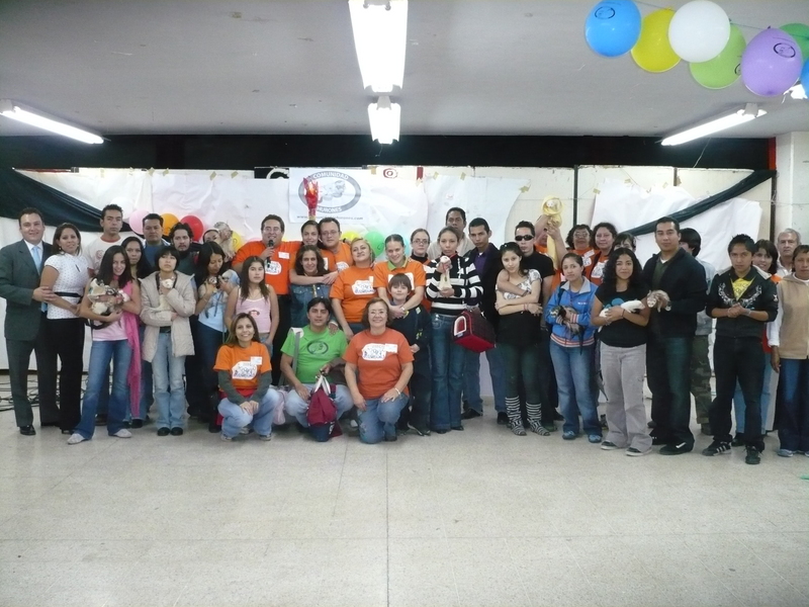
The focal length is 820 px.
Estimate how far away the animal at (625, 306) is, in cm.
589.1
